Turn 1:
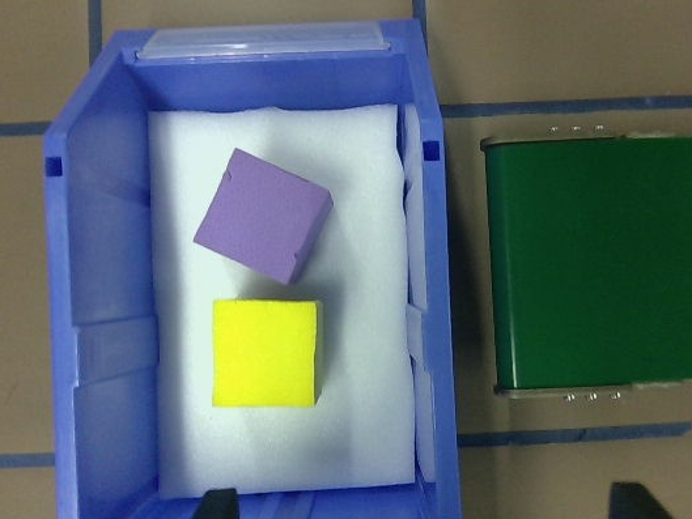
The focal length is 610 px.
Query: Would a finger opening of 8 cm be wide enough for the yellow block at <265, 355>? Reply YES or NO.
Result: YES.
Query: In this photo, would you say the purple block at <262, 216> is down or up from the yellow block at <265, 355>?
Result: Up.
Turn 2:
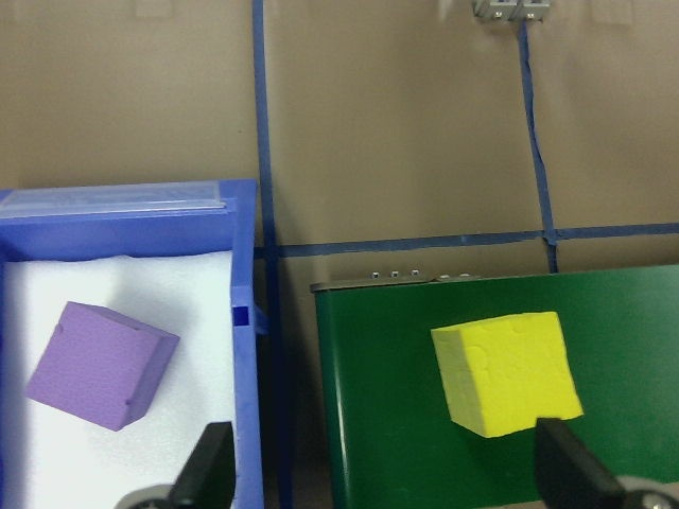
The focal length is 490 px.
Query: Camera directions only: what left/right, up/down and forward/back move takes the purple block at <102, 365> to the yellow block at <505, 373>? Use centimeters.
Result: 24.2 cm right, 0.2 cm down and 1.4 cm back.
